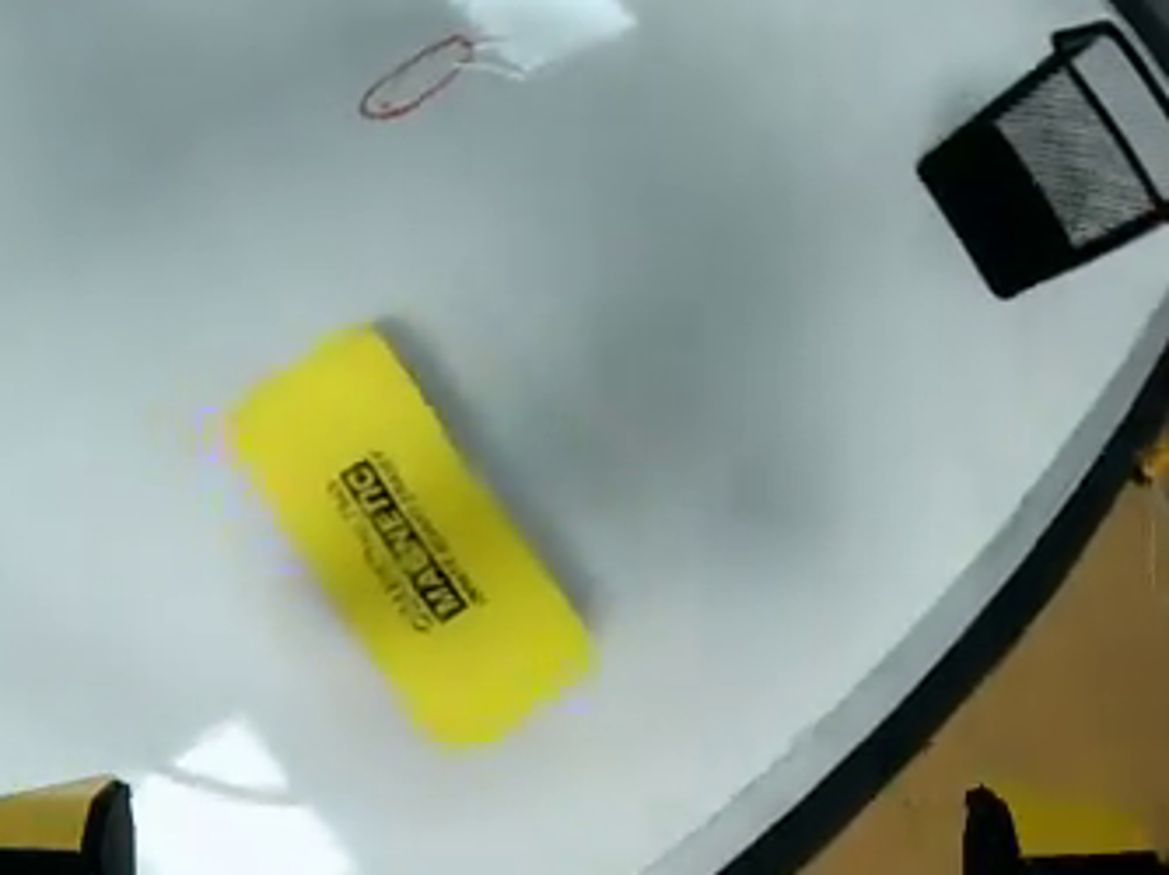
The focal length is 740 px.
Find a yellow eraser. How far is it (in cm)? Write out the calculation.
Position in the image: (404, 533)
Endpoints: (287, 369), (529, 713)
Span in the image = sqrt((529 - 287)**2 + (713 - 369)**2) = 421 px
True span ~ 10.8 cm
Depth = focal length * true span / span in the image = 740 * 10.8 / 421 = 19.0 cm
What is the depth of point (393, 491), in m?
0.183
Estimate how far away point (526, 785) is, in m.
0.203
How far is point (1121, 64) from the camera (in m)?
0.190
